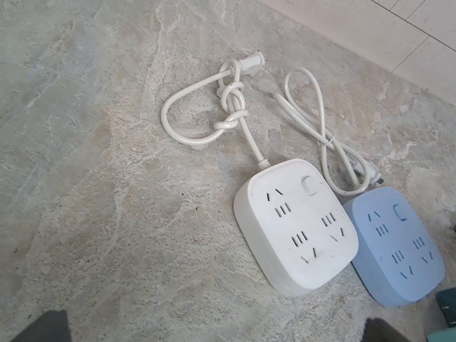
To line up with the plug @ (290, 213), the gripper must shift right.
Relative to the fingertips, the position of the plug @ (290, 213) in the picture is higher.
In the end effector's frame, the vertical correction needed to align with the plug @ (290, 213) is 82 mm down.
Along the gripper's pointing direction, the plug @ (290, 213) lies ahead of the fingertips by 153 mm.
